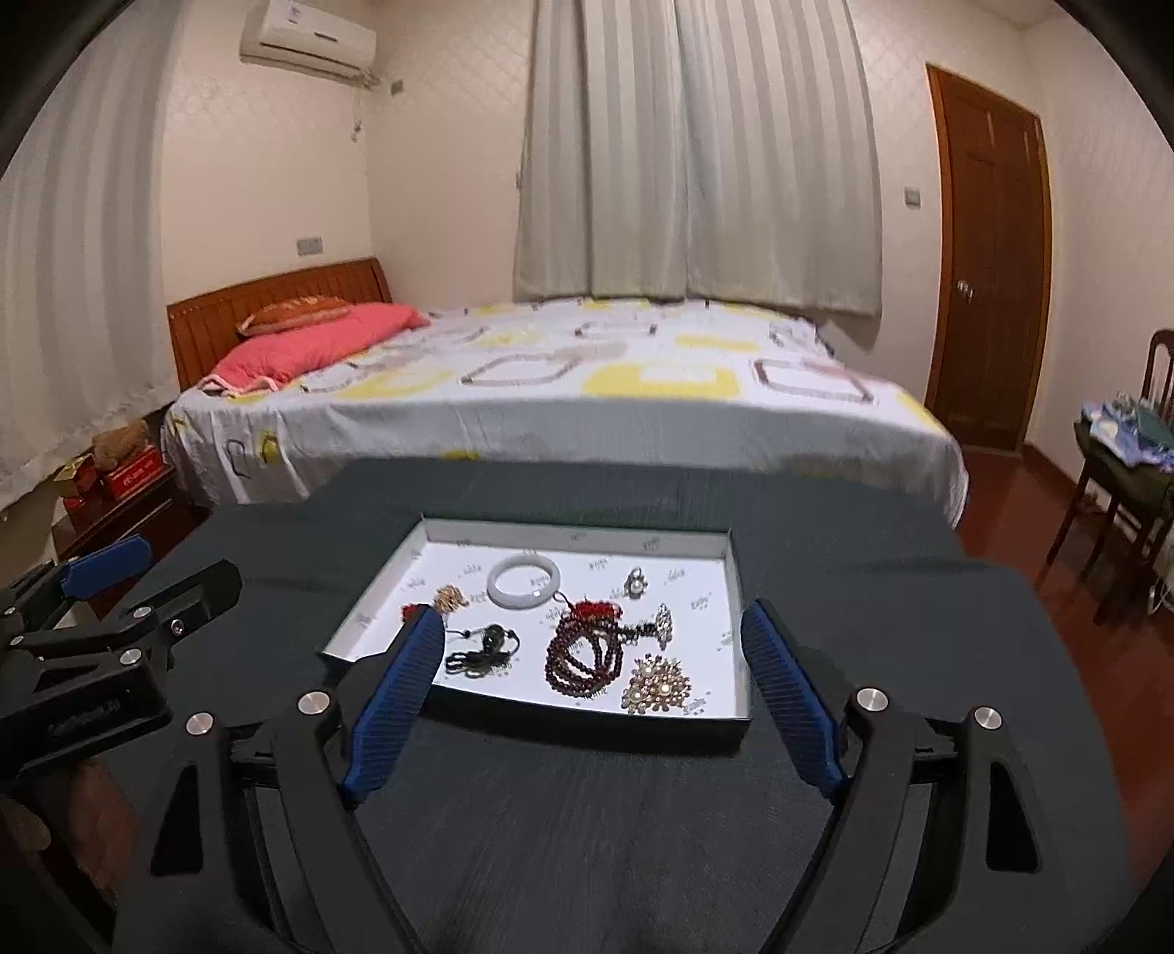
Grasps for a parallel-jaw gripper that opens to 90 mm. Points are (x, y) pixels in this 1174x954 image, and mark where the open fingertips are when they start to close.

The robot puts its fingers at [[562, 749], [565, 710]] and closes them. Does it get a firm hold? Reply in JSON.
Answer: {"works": true}

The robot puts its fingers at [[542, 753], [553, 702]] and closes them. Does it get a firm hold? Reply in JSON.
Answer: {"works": true}

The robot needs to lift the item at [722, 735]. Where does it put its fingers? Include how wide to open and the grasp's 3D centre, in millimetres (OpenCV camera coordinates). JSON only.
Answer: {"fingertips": [[560, 754], [577, 706]], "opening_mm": 40, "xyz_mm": [-16, 158, 271]}

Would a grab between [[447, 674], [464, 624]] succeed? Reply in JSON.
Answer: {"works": false, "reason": "slips"}

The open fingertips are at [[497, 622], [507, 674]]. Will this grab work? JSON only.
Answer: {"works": true}

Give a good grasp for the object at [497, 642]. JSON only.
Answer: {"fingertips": [[436, 645], [539, 651]]}

